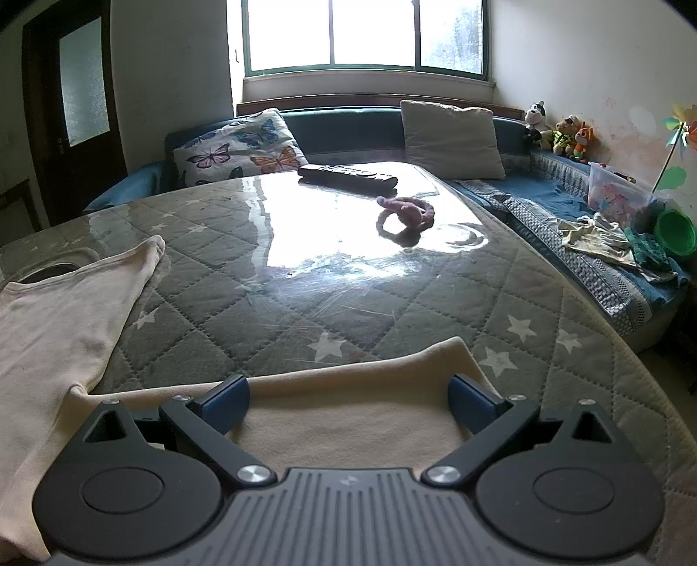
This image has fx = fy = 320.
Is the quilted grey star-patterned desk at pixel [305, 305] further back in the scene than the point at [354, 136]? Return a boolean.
False

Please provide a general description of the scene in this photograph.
The photograph shows an indoor living area viewed from just above a table with a quilted, star-patterned covering, with the dark jaws of a gripper in the foreground. Several items rest on the table, and behind it stands blue seating with cushions beneath a bright window. Plush toys and assorted household items are visible on the right-hand side.

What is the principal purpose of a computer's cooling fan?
A cooling fan moves air through a computer in order to carry heat away from its components.

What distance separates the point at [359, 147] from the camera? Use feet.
6 ft

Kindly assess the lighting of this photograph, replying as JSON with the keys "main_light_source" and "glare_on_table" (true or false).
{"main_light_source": "window", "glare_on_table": true}

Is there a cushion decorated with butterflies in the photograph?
Yes, a cushion decorated with butterflies is visible.

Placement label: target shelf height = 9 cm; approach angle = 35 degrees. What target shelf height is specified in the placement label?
The specified target shelf height is 9 cm.

